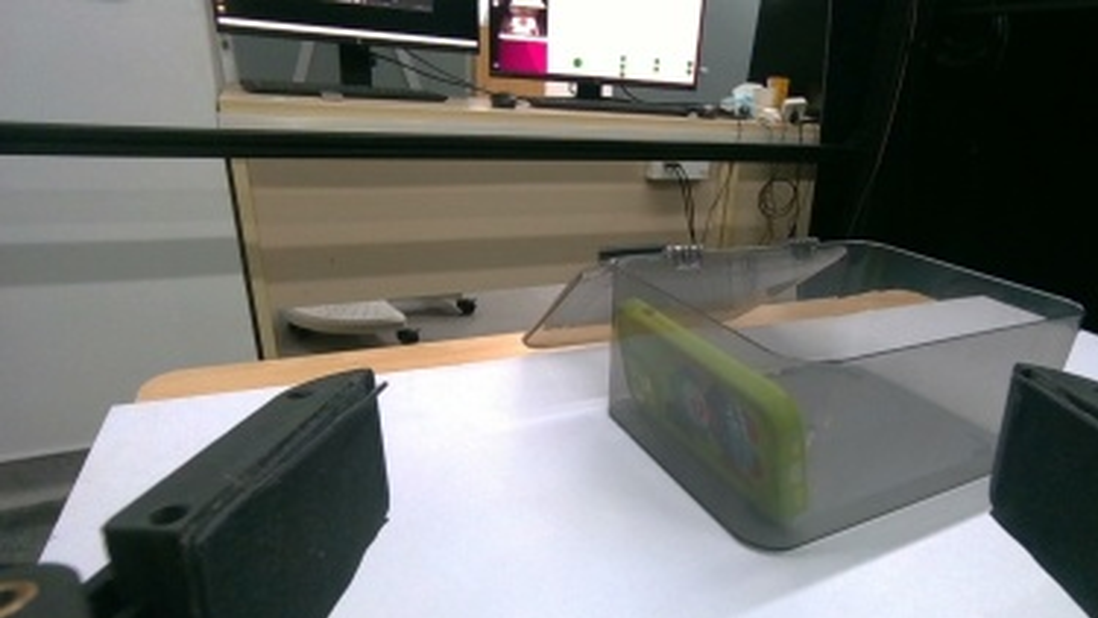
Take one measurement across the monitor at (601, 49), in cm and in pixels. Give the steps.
Real size ≈ 59.3 cm
Edges: (490, 49), (698, 49)
Size in pixels = 698 - 490 = 208 px
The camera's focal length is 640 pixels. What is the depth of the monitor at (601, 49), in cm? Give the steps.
Distance = focal length × real size / size in pixels = 640 × 59.3 / 208 = 182.5 cm
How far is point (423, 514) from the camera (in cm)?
30.1
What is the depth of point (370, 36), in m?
1.56
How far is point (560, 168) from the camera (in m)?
1.50
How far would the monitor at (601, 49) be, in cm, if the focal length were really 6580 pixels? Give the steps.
Distance = focal length × real size / size in pixels = 6580 × 59.3 / 208 = 1875.9 cm
